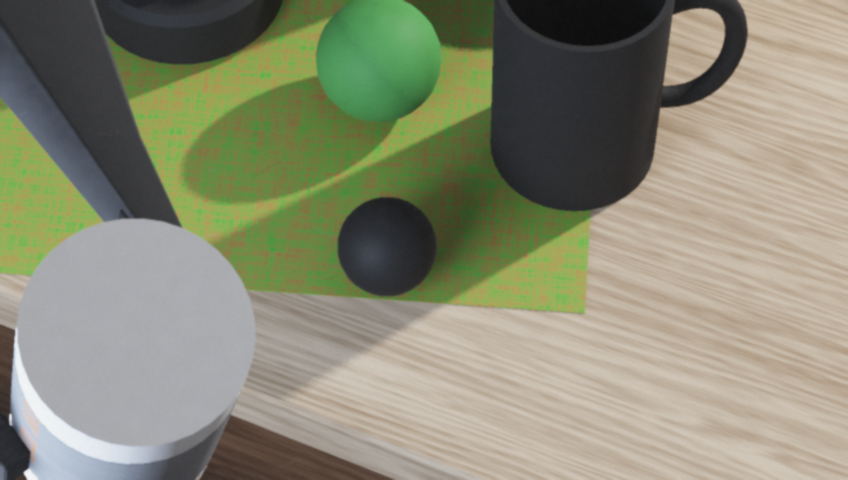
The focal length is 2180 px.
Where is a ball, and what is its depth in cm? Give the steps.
Location: (386, 246)
Opposite edges: (352, 282), (421, 212)
Apparent size = sqrt((421 - 352)^2 + (282 - 212)^2) = 98 px
Real size: about 4.2 cm
Distance from the camera = focal length * real size / apparent size = 2180 * 4.2 / 98 = 93.4 cm
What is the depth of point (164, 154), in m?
0.991
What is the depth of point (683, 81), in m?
1.013
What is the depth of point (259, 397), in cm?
92.3
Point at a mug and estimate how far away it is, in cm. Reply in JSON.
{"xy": [590, 96], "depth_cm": 90.3}
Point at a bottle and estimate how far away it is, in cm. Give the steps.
Location: (129, 354)
Opposite edges: (14, 349), (253, 349)
Apparent size = 253 - 14 = 239 px
Real size: about 4.7 cm
Distance from the camera = focal length * real size / apparent size = 2180 * 4.7 / 239 = 42.9 cm
